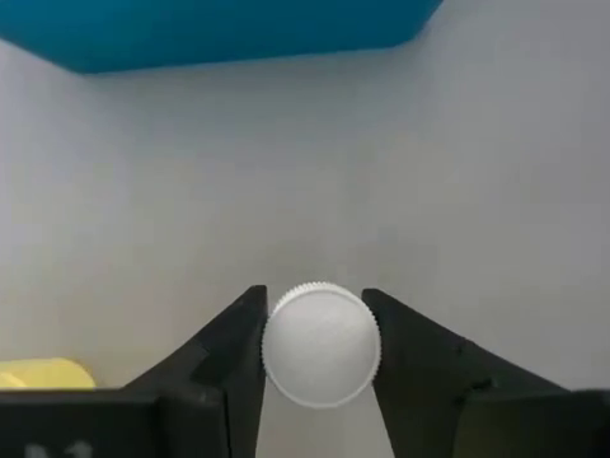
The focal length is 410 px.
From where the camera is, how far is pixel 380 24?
0.145 meters

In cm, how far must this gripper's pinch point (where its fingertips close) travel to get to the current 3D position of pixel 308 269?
6.0

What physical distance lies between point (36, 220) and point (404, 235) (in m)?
0.160

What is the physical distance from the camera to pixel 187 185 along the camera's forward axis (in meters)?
0.174

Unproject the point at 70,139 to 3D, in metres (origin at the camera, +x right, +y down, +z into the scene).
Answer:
(-0.105, -0.040, 0.178)

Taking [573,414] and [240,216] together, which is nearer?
[573,414]

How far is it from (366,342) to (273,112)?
116 millimetres

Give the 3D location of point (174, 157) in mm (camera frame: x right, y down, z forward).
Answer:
(-57, -31, 175)

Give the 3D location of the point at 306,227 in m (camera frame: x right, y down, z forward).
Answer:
(0.000, -0.001, 0.171)

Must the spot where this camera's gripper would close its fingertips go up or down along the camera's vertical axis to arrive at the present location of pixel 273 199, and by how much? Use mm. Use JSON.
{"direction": "up", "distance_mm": 33}

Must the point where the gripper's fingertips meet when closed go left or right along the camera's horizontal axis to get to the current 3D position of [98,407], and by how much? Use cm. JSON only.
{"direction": "left", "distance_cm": 2.1}

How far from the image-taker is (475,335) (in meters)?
0.166

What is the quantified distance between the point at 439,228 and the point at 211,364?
0.127 m

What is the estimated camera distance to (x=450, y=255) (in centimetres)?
16.8

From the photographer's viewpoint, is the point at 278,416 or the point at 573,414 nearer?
the point at 573,414

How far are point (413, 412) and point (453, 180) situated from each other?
0.380 ft

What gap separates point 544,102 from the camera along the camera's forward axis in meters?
0.171

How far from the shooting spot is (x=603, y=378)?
16.3 cm

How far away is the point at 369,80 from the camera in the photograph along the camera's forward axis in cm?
17.5

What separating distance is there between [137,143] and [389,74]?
11.2 centimetres

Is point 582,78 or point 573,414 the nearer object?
point 573,414

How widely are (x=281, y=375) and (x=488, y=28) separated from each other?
0.542 ft

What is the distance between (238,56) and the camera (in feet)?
0.549

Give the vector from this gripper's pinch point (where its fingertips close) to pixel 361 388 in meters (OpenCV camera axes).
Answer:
(0.009, 0.014, -0.020)

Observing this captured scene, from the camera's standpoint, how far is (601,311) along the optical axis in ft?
0.540
